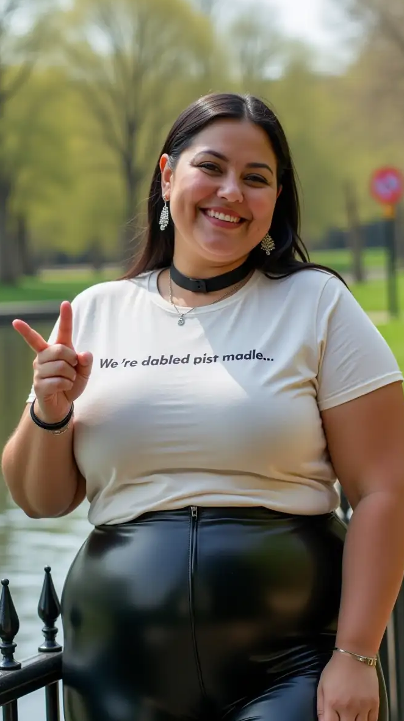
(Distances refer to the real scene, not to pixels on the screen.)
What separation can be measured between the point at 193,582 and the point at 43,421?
45 centimetres

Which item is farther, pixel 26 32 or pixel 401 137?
pixel 26 32

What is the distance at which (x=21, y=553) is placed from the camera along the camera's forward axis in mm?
7107

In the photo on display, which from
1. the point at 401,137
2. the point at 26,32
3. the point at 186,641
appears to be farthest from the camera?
the point at 26,32

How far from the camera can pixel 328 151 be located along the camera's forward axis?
41.0 m

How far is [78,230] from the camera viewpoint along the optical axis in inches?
1767

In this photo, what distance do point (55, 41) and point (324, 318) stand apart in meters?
39.3

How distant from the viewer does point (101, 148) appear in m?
41.1

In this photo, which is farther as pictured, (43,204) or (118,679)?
(43,204)

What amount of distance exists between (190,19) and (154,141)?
461 centimetres

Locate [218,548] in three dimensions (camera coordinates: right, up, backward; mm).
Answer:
(31, -350, -2029)

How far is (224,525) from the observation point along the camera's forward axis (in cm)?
204

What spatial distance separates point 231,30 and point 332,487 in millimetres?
41497

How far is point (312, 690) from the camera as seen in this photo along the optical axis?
6.45 feet

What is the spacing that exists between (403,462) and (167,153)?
886 mm

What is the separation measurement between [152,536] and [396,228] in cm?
5779

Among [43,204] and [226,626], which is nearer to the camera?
[226,626]

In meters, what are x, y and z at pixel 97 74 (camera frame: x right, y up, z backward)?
(-3.88, 10.63, -40.71)

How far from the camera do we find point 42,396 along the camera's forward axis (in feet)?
6.99

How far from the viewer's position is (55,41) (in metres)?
39.3

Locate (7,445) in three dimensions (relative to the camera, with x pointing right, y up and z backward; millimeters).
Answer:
(-421, -184, -2361)

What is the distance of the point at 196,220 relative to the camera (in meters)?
2.31

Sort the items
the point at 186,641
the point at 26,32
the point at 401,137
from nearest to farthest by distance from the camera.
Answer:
the point at 186,641, the point at 401,137, the point at 26,32
